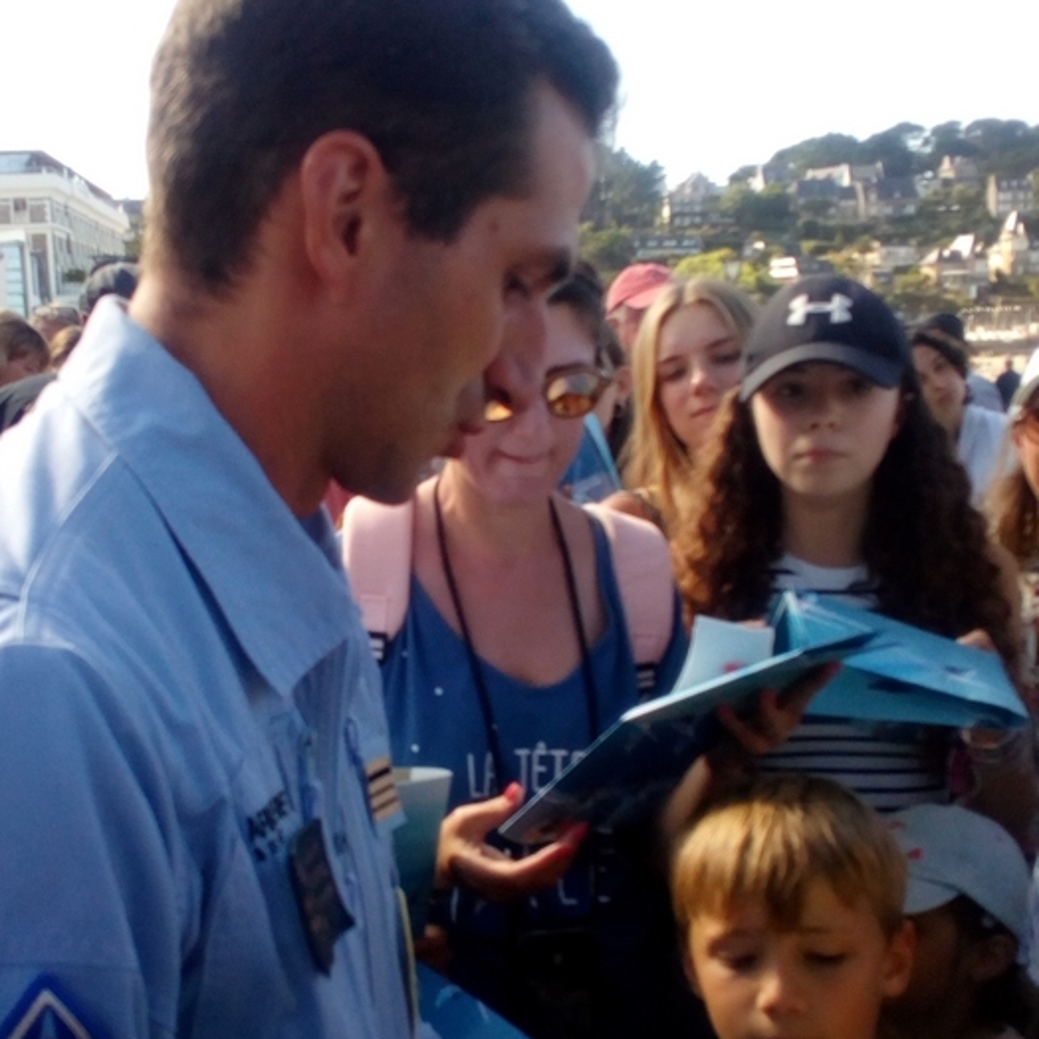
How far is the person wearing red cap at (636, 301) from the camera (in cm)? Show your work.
Endpoints: (669, 268), (624, 352)
Actual size ~ 37.5 cm
Apparent size = sqrt((669 - 624)**2 + (352 - 268)**2) = 95 px
Focal length ~ 1520 px
Distance = focal length * actual size / apparent size = 1520 * 37.5 / 95 = 600.0 cm
